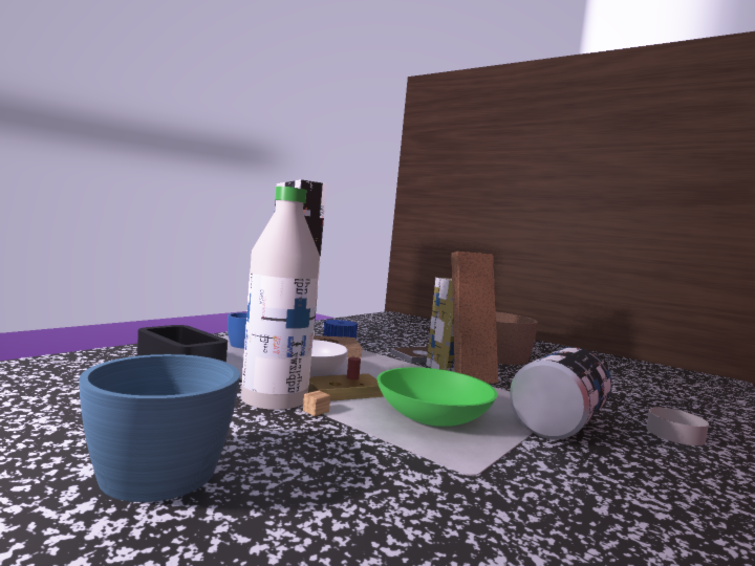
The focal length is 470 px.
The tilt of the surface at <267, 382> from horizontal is 90 degrees.
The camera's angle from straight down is 85 degrees.
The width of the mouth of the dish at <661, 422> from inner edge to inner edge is 0.051 m.
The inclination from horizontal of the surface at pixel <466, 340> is 76 degrees.
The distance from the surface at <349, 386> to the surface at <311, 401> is 0.066 m.
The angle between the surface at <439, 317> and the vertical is 0 degrees.
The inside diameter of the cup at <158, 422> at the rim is 0.088 m.
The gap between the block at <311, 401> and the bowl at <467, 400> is 0.048 m.
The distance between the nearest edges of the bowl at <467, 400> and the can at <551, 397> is 0.012 m.
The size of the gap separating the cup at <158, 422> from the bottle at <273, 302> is 0.087 m.
